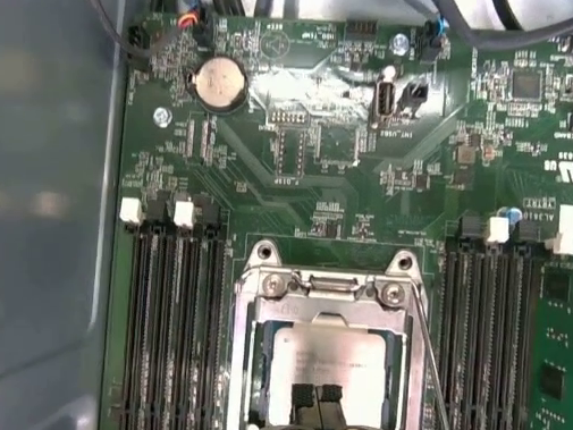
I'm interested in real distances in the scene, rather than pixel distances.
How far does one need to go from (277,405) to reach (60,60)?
0.465ft

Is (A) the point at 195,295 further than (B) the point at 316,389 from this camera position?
Yes

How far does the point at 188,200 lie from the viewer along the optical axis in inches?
7.23

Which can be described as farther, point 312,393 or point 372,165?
point 372,165

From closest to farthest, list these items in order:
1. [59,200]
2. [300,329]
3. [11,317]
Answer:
[11,317]
[59,200]
[300,329]

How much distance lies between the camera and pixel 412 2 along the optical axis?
197mm

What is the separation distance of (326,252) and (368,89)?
6.8 centimetres

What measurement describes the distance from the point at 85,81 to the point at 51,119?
2.6cm

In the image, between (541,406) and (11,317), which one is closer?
(11,317)

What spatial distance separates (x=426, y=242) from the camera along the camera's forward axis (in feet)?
0.582

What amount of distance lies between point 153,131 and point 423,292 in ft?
0.416

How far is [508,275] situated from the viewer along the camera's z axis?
0.171 meters

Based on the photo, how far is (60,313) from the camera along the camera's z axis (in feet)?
0.505

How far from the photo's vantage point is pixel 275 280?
17.4 cm

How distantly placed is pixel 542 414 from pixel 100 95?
0.661 feet

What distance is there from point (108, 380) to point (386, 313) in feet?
0.375

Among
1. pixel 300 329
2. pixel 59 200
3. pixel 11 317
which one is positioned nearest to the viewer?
pixel 11 317

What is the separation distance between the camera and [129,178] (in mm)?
186

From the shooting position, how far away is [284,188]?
0.182 meters

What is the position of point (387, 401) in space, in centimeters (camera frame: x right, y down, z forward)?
(3.9, 7.1, 17.0)

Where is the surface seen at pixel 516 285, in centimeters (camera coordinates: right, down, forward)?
(8.9, 2.7, 17.0)

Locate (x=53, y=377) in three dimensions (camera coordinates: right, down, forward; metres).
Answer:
(-0.079, 0.055, 0.151)

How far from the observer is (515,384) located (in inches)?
6.66
